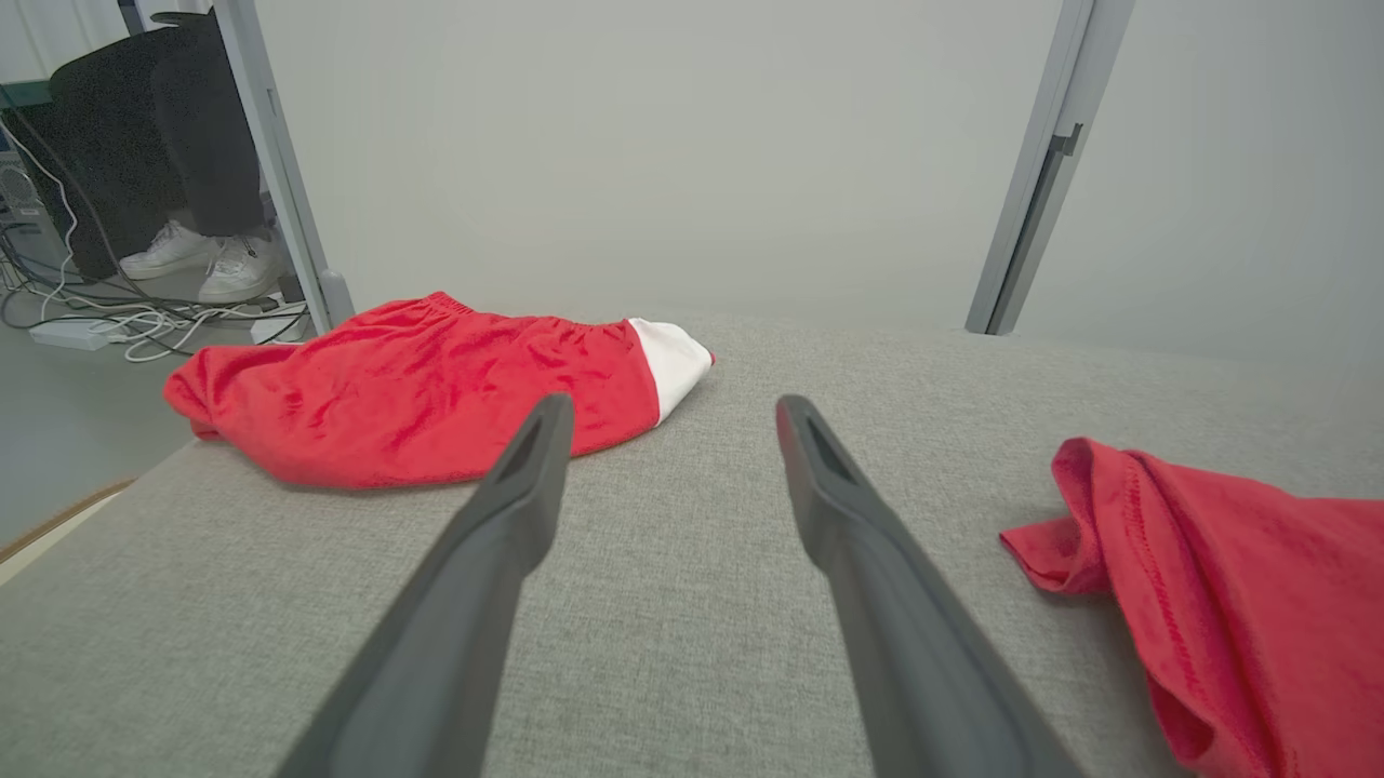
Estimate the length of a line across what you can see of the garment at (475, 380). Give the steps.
Physical size ≈ 25.9 cm
Edge pixels: (220, 437), (687, 334)
Size in pixels = sqrt((687 - 220)^2 + (437 - 334)^2) = 478 px
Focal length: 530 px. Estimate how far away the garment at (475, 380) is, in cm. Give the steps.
Depth = focal length * physical size / size in pixels = 530 * 25.9 / 478 = 28.7 cm
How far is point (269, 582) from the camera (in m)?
0.211
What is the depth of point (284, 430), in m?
0.262
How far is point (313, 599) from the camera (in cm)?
20.5
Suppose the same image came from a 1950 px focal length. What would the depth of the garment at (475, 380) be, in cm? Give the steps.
Depth = focal length * physical size / size in pixels = 1950 * 25.9 / 478 = 105.7 cm
